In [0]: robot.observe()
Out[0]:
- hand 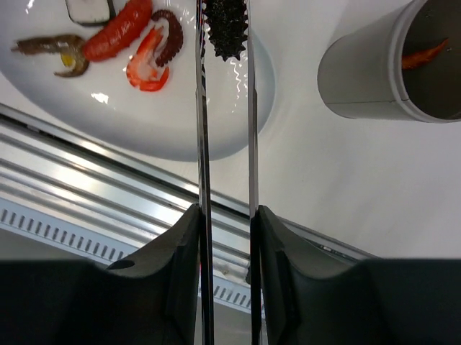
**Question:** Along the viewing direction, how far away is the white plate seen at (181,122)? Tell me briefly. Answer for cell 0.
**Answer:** Estimated at 34.6 centimetres.

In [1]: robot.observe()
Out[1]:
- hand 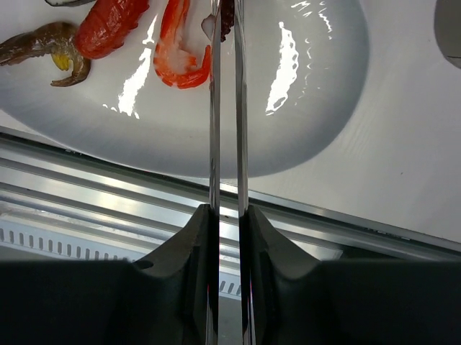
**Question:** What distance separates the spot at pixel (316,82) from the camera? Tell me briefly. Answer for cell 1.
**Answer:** 22.7 centimetres, roughly.

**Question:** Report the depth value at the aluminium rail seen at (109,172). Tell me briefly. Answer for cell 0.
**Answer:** 35.9 centimetres or so.

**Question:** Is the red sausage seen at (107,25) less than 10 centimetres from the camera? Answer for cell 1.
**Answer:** No.

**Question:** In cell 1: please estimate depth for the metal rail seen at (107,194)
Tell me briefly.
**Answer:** Roughly 29.5 centimetres.

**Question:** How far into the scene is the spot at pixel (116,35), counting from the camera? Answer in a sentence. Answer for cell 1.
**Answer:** That's 20.3 centimetres.

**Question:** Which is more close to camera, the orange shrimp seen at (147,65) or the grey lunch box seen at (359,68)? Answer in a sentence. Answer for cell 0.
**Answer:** That's the grey lunch box.

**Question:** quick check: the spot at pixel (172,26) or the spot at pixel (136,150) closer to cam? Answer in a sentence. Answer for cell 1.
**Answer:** The spot at pixel (172,26) is closer to the camera.

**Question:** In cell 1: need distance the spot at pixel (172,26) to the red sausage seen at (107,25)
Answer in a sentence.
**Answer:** I'd say 4.5 centimetres.

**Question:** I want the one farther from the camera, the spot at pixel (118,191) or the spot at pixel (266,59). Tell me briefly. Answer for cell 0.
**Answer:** Farther: the spot at pixel (118,191)

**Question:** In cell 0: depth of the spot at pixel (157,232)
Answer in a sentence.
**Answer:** It's 38.2 centimetres away.

